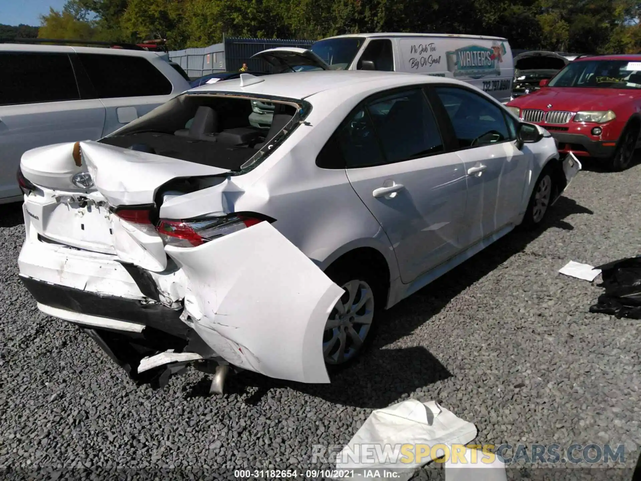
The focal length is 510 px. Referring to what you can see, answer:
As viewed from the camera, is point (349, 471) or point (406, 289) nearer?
point (349, 471)

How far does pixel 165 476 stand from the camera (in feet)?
7.39

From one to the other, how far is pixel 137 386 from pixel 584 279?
132 inches

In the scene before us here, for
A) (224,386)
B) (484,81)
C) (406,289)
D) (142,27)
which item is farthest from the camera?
(142,27)

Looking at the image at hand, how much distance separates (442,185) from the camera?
3316mm

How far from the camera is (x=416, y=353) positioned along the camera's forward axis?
3121 mm

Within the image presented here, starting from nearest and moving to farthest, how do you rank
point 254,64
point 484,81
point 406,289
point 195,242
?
point 195,242 < point 406,289 < point 484,81 < point 254,64

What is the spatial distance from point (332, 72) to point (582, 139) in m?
5.14

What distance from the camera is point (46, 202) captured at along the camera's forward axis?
274 cm

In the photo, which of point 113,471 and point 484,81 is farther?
point 484,81

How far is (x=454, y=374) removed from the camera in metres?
2.91

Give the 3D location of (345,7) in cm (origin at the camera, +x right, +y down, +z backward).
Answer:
(141, -1320, -2888)

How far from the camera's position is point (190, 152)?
2.85 m

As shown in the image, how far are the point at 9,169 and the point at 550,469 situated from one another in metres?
5.34

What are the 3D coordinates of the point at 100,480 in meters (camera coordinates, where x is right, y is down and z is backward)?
(-0.96, 1.05, -2.23)

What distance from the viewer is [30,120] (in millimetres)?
5117

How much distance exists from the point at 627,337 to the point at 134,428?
297 cm

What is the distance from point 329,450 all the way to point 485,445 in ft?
2.43

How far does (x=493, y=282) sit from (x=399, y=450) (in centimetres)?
208

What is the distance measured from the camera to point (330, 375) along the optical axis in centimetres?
281

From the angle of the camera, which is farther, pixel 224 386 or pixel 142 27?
pixel 142 27

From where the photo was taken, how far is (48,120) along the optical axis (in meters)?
5.21

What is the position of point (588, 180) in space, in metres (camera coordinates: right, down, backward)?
(3.81, -0.85, -7.21)
